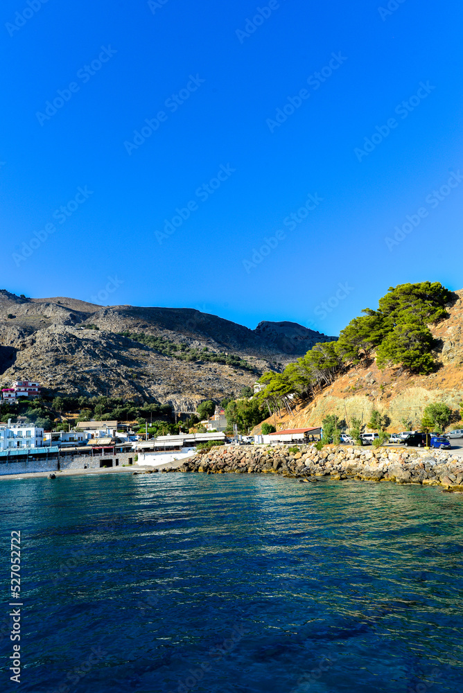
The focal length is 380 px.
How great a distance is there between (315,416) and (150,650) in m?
65.4

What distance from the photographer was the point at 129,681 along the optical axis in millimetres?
8234

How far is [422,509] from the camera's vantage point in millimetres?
23062

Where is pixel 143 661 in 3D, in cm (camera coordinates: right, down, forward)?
(-206, 741, 900)

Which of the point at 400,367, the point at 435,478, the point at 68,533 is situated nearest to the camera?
the point at 68,533

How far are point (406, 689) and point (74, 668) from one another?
726 cm

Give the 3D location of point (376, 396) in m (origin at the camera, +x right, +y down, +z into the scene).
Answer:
(24.41, 8.49, 64.62)

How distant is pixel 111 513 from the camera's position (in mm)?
27531

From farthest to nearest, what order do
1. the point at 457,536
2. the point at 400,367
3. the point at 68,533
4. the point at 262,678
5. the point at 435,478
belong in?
the point at 400,367 → the point at 435,478 → the point at 68,533 → the point at 457,536 → the point at 262,678

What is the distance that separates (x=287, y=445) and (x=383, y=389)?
2061 centimetres

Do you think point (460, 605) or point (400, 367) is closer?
point (460, 605)

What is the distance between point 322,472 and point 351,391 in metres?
29.1

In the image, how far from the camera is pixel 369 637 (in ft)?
31.4

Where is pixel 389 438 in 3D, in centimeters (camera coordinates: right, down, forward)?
(2113, 1225, 5106)

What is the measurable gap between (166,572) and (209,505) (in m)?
13.9

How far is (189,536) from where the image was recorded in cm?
1966

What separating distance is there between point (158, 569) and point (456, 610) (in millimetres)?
10184

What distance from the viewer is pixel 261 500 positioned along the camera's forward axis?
29.1 meters

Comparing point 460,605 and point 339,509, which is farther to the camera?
point 339,509

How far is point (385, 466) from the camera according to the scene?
38.2 meters

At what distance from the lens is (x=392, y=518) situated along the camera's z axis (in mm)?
21047

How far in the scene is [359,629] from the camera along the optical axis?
32.5ft

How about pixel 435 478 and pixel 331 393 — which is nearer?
pixel 435 478
